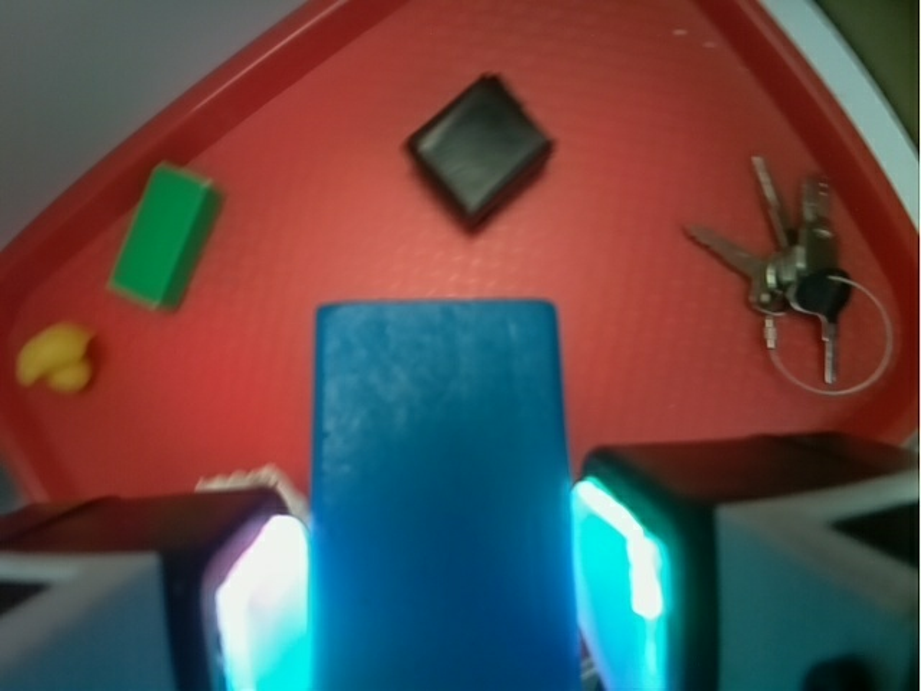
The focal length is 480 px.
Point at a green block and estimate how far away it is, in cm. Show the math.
Position in the image: (177, 212)
Endpoints: (141, 302), (191, 175)
Size in pixels = sqrt((191 - 141)**2 + (302 - 175)**2) = 136 px
Real size ~ 6.0 cm
Distance = focal length * real size / size in pixels = 480 * 6.0 / 136 = 21.2 cm
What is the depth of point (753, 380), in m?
0.200
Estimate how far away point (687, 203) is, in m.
0.201
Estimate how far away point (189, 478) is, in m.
0.217
